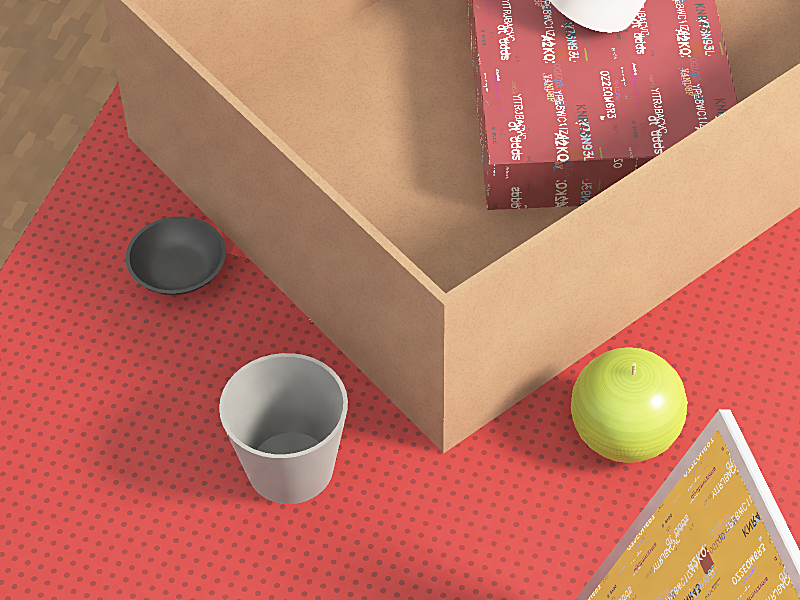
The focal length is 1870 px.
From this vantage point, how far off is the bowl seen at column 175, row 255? The camera is 1.44 meters from the bowl seen at column 175, row 255.
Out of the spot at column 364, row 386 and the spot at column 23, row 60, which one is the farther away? The spot at column 23, row 60 is farther.
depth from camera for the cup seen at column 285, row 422 The cup seen at column 285, row 422 sits about 1.33 meters away.
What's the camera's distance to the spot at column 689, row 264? The camera is 1.40 meters from the spot at column 689, row 264.
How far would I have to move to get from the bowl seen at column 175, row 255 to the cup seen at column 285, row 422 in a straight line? 0.19 meters or so.
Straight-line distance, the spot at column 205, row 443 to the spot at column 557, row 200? 0.34 meters or so.
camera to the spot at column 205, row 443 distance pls It's about 1.34 meters away.
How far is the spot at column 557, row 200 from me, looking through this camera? Close to 1.46 meters.
